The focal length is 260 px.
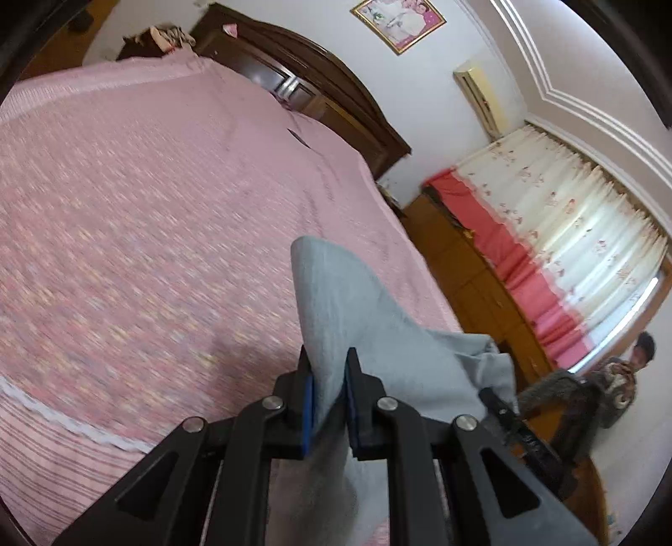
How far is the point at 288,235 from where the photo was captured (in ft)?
1.69

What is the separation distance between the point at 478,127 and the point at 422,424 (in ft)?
10.39

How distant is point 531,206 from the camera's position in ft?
6.05

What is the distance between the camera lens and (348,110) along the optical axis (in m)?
1.85

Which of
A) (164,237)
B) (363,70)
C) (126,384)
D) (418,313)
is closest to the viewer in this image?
(126,384)

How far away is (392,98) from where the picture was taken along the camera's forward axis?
6.091ft

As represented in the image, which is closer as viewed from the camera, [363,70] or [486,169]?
[363,70]

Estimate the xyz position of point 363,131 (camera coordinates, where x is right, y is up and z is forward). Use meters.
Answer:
(0.361, 1.362, 2.002)

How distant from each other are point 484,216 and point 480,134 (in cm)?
101.1

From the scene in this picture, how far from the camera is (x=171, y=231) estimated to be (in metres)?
0.30

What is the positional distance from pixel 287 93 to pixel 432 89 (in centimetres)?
134.6

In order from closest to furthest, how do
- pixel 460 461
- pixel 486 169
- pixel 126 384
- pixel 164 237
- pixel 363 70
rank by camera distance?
pixel 460 461
pixel 126 384
pixel 164 237
pixel 363 70
pixel 486 169

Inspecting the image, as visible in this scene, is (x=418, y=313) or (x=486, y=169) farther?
(x=486, y=169)

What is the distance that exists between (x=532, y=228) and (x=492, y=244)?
45.2 cm

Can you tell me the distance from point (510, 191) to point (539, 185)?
1.131ft

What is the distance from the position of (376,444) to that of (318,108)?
2264 mm

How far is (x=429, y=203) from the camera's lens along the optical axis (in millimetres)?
2611

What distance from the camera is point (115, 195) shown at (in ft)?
0.84

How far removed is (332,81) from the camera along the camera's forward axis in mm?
1630

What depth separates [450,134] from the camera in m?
2.17

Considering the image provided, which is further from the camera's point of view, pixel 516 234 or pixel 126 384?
pixel 516 234

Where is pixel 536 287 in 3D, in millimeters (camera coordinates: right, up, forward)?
(1756, 8, 1643)

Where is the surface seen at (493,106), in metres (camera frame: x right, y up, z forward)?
(1.752, 1.862, 1.790)
